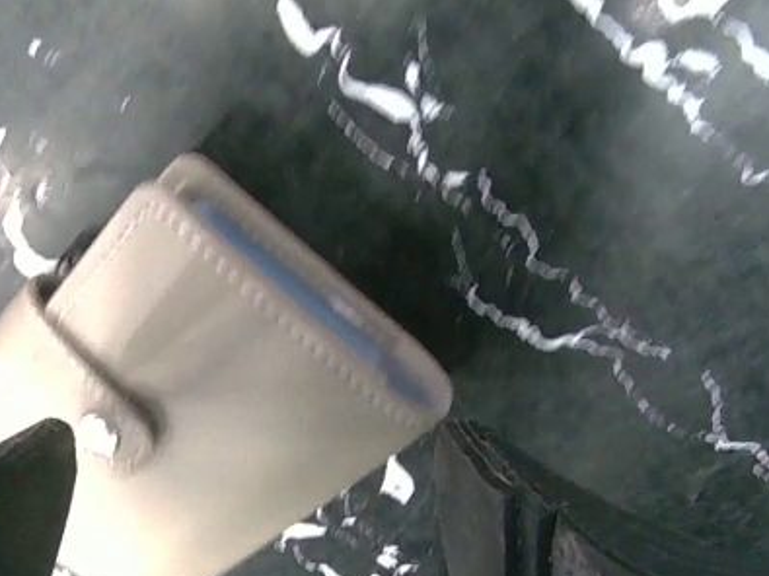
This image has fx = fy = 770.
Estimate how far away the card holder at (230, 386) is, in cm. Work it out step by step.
Actual size ≈ 7.4 cm
Opposite edges: (37, 281), (305, 515)
Size in pixels = √((305 - 37)² + (515 - 281)²) = 356 px
Depth = focal length × actual size / size in pixels = 770 × 7.4 / 356 = 16.0 cm
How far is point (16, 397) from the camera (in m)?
0.162
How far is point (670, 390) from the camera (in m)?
0.157
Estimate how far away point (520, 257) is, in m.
0.147
